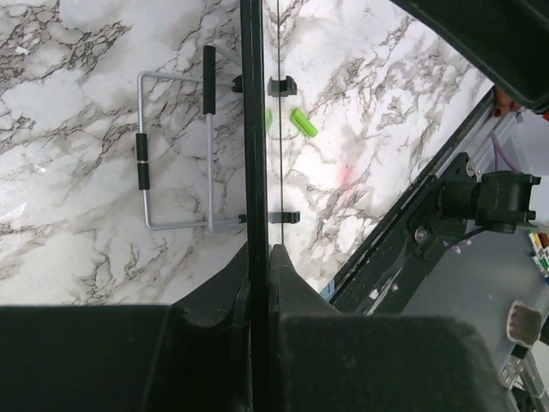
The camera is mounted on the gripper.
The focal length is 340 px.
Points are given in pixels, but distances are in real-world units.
Q: how far between point (57, 79) and point (432, 72)
No need to be exact.
A: 536 millimeters
Q: Please tell me the depth of point (5, 167) as seen from the camera. No need to be exact.
A: 273 millimeters
Q: Which of point (461, 30) or point (0, 247) is the shorter distance from the camera?
A: point (461, 30)
Q: Work out how far point (478, 122) is from the camera's viewpoint. No need to be exact.
A: 638 millimeters
